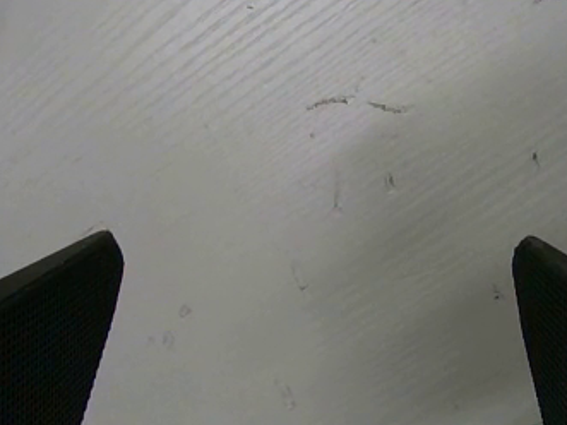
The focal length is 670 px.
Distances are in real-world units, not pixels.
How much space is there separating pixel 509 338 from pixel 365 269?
5.7 cm

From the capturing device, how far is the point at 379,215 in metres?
0.242

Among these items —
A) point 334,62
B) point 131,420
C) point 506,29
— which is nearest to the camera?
point 506,29

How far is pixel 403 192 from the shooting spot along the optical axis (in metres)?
0.237

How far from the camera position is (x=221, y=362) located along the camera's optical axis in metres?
0.273

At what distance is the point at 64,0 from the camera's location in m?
0.266

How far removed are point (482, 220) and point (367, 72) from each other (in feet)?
0.215

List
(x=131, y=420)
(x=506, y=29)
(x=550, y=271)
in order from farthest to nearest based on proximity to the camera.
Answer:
(x=131, y=420) > (x=506, y=29) > (x=550, y=271)

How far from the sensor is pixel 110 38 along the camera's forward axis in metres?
0.263

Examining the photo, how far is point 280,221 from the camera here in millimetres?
254

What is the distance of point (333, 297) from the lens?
9.97 inches

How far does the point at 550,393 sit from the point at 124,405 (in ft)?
0.691

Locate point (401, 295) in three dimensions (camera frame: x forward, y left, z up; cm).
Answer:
(24.5, -4.3, -3.0)

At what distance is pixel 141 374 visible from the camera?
286 millimetres

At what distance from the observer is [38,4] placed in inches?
10.62

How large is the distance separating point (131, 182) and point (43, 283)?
0.156 metres

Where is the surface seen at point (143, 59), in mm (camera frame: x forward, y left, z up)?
(260, 53, 59)

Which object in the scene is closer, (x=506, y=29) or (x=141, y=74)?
(x=506, y=29)

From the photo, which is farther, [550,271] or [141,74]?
[141,74]

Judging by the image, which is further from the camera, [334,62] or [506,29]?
[334,62]

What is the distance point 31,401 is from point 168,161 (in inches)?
6.22

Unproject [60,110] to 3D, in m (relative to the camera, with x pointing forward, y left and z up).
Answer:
(0.275, 0.089, 0.041)

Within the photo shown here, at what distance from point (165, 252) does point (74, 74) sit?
7.9 cm
